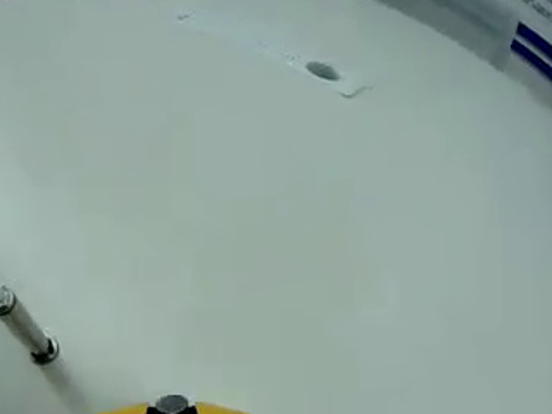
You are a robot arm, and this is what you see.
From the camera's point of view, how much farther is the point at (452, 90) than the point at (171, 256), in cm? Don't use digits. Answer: Thirty centimetres.
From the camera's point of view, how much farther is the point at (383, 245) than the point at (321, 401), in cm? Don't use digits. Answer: Eight centimetres.
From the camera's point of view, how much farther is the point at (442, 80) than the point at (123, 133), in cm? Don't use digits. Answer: Twenty-five centimetres.
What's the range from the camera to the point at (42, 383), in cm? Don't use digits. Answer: Thirteen centimetres.
